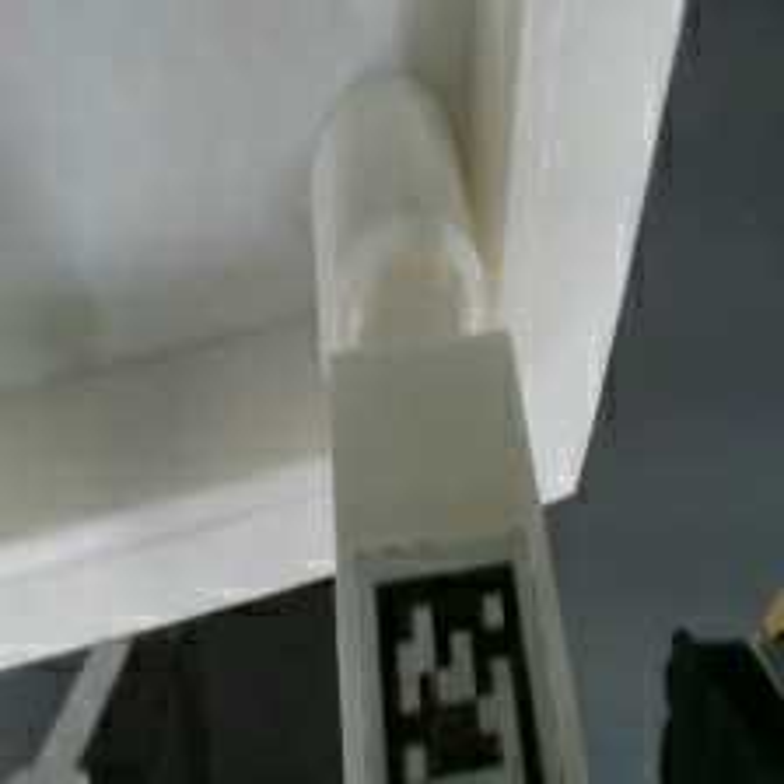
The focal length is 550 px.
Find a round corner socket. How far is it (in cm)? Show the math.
Pixel: (393, 194)
Edges: (317, 232), (464, 198)
Size in the image = √((464 − 317)² + (232 − 198)²) = 151 px
True size ≈ 2.9 cm
Depth = focal length × true size ÷ size in the image = 550 × 2.9 ÷ 151 = 10.6 cm
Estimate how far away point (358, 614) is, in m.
0.079
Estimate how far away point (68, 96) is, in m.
0.106
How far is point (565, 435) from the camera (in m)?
0.136
